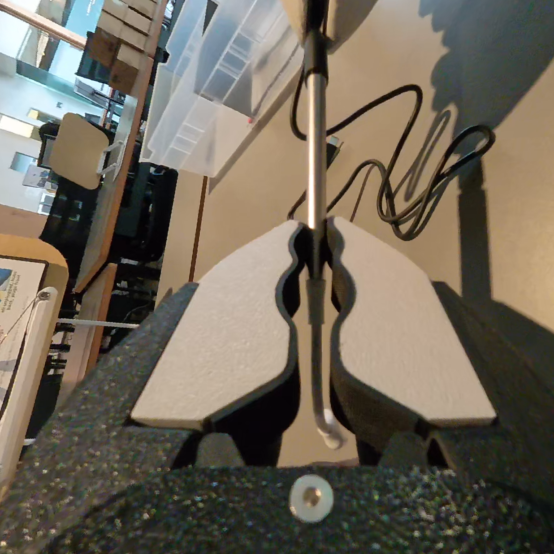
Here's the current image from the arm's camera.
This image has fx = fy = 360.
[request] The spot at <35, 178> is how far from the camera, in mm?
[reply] 4409 millimeters
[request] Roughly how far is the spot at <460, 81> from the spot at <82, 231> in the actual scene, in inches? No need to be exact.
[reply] 101 inches
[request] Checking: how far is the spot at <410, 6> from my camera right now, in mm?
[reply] 252 millimeters
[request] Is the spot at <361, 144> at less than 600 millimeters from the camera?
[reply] Yes
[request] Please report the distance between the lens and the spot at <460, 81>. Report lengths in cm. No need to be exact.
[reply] 20 centimeters
